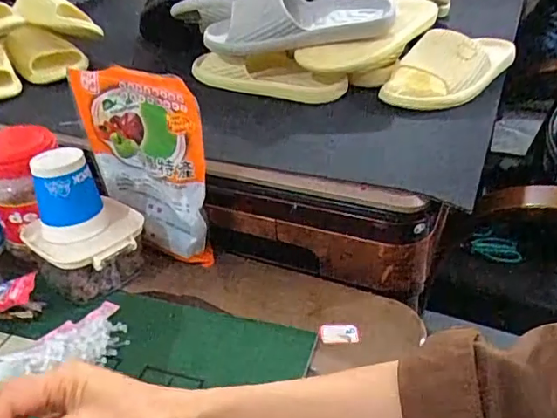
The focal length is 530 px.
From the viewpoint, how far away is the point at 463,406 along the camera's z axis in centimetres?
30.8

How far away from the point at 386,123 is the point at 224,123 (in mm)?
202

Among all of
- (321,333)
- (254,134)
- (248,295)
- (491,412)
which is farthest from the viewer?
(254,134)

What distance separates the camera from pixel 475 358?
32.2 centimetres

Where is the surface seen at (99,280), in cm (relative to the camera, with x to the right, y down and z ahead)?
(-19.5, 7.8, 57.2)

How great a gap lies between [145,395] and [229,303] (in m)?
0.217

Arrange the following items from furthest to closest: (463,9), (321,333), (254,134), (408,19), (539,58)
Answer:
1. (539,58)
2. (463,9)
3. (408,19)
4. (254,134)
5. (321,333)

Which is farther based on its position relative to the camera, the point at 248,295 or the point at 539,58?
the point at 539,58

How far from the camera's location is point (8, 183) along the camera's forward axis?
579 mm

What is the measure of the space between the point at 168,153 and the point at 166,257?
0.459 feet

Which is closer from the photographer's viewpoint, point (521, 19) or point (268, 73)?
point (268, 73)

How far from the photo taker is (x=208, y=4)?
77.5 cm

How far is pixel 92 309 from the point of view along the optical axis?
0.563 metres

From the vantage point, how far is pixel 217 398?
348 millimetres

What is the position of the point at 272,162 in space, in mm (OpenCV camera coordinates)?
(-7, -61, 695)

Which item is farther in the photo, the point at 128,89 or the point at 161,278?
the point at 161,278

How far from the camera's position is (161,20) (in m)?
0.844

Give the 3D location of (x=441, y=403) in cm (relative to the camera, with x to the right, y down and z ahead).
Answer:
(9.6, 11.4, 31.4)

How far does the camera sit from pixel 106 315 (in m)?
0.542

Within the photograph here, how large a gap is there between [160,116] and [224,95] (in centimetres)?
20.0

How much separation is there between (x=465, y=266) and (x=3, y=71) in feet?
2.641

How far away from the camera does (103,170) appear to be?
63.0cm

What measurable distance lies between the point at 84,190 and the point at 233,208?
0.166 m
